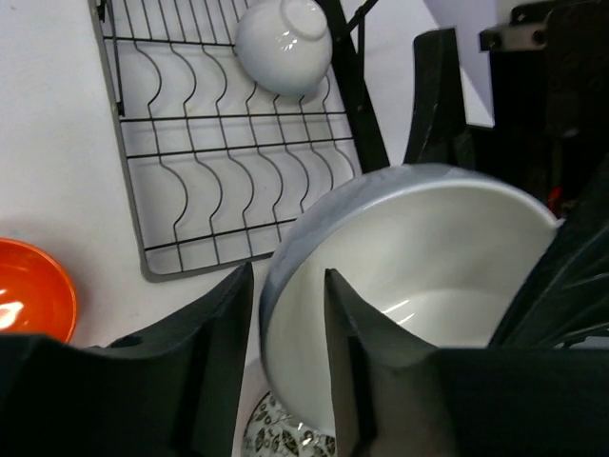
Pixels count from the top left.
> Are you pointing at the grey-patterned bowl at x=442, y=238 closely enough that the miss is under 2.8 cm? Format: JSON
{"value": false}
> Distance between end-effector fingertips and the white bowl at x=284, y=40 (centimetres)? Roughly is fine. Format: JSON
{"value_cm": 33}
